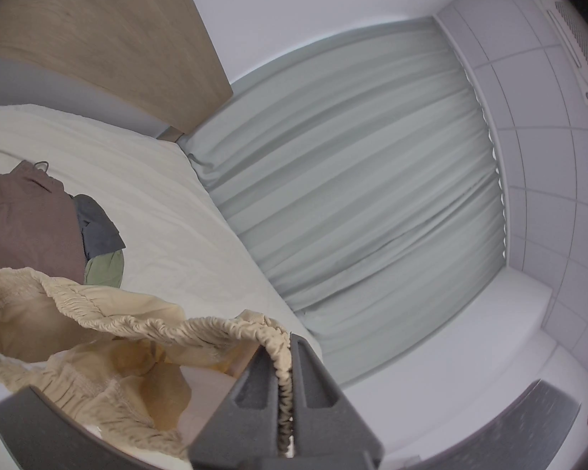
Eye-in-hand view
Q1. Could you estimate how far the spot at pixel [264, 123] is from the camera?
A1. 39.9 in

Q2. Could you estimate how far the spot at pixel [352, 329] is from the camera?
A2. 58.1 in

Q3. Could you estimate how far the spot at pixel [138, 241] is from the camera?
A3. 15.3 in

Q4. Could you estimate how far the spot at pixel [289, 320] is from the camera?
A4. 47.1 in

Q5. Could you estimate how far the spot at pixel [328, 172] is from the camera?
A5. 45.9 in

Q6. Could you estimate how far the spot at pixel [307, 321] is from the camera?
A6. 55.7 in

